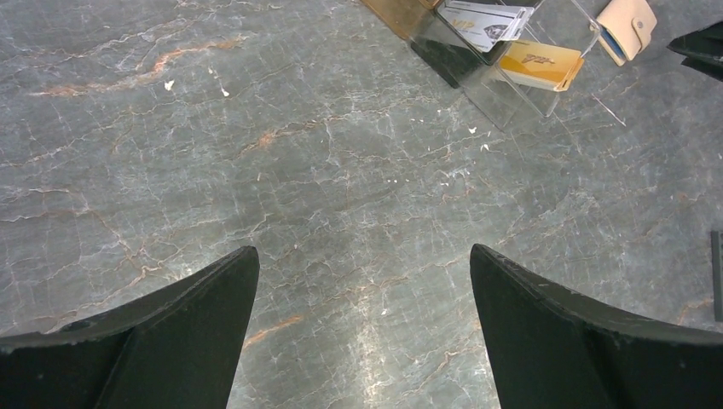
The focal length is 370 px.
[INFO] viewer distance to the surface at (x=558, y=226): 44.4 centimeters
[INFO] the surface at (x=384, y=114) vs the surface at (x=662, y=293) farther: The surface at (x=662, y=293)
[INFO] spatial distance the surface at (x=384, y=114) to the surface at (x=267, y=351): 25.8 centimeters
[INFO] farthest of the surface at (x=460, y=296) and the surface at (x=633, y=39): The surface at (x=633, y=39)
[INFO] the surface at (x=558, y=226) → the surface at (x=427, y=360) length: 22.9 centimeters
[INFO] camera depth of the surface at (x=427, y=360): 36.4 centimeters
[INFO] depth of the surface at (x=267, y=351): 31.9 centimeters
